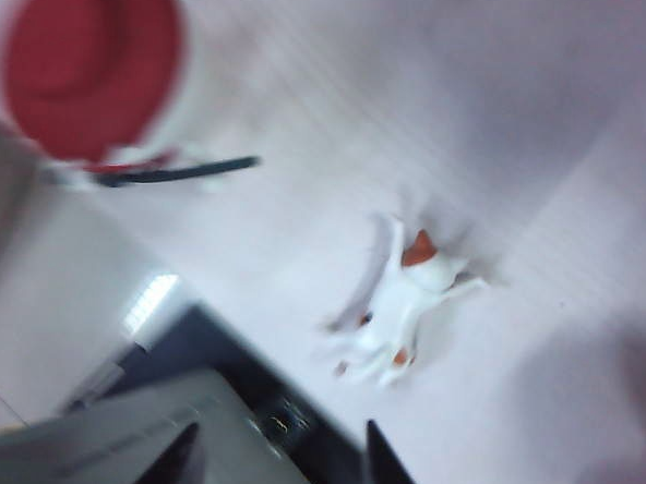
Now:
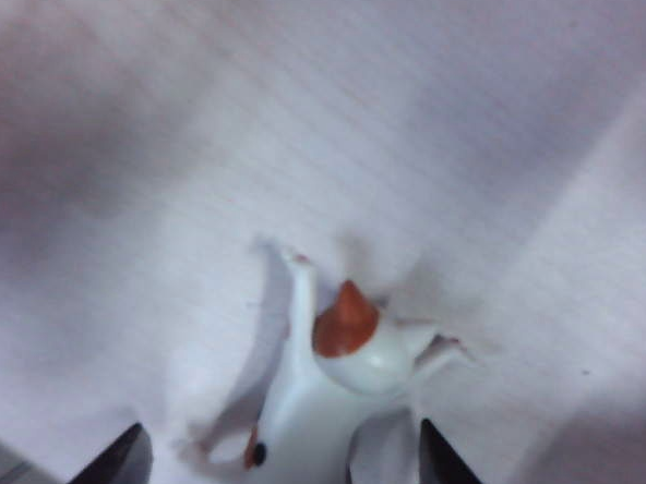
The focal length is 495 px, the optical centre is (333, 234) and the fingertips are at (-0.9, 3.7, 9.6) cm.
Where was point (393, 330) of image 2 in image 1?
[445, 257]
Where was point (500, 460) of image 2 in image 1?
[506, 352]
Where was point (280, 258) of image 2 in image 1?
[386, 223]
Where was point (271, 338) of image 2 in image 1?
[376, 267]
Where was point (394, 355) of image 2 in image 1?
[444, 268]
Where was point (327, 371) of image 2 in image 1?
[408, 274]
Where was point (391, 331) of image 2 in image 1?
[444, 257]
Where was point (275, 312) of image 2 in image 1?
[379, 253]
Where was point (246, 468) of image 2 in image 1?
[360, 323]
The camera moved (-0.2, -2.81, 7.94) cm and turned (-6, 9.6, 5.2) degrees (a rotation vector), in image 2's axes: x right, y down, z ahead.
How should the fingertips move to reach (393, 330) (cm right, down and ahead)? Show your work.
In image 1: (445, 257)
Lens distortion: small
With the camera's turn undone = (445, 257) rotated by (6, -9.6, -5.2) degrees = (360, 199)
Shift in y = 199 − 330 = -131 px
Pixels from centre = 199 − 234 = -35 px
Depth = (focal length × move down − pixels from centre × move ahead) ÷ shift = (495 × (-2.81) − (-35) × 7.94) ÷ (-131) = (-1390.95 − (-277.9)) ÷ (-131) = -1113.05 ÷ (-131) = 8.5 cm
Right of the camera = (x − centre x) × depth ÷ focal length = (393 − 333) × 8.5 ÷ 495 = 1.0 cm
Down from the camera = (y − centre y) × depth ÷ focal length = (330 − 234) × 8.5 ÷ 495 = 1.6 cm
From the fingertips = (right, down, depth) − fingertips = (1.0, 1.6, 8.5) − (-0.9, 3.7, 9.6) = (1.9, -2.1, -1.1) cm
Would closing now pinch that exact spot? no
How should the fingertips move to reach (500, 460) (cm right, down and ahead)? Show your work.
In image 1: (506, 352)
Lens distortion: small
With the camera's turn undone = (506, 352) rotated by (6, -9.6, -5.2) degrees = (422, 283)
Shift in y = 283 − 460 = -177 px
Pixels from centre = 283 − 234 = 49 px
Depth = (focal length × move down − pixels from centre × move ahead) ÷ shift = (495 × (-2.81) − 49 × 7.94) ÷ (-177) = (-1390.95 − 389.06) ÷ (-177) = -1780.01 ÷ (-177) = 10.1 cm
Right of the camera = (x − centre x) × depth ÷ focal length = (500 − 333) × 10.1 ÷ 495 = 3.4 cm
Down from the camera = (y − centre y) × depth ÷ focal length = (460 − 234) × 10.1 ÷ 495 = 4.6 cm
From the fingertips = (right, down, depth) − fingertips = (3.4, 4.6, 10.1) − (-0.9, 3.7, 9.6) = (4.3, 0.9, 0.5) cm
Would closing now pinch that exact spot? maybe
